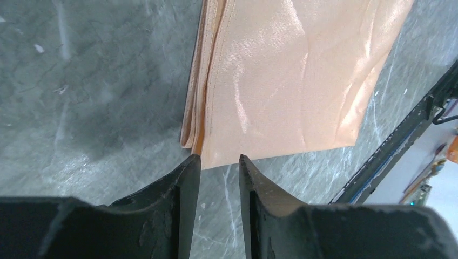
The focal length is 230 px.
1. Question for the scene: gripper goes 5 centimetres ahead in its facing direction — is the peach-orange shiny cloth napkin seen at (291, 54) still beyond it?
Yep.
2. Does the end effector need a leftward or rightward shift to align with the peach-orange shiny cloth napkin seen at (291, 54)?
Right.
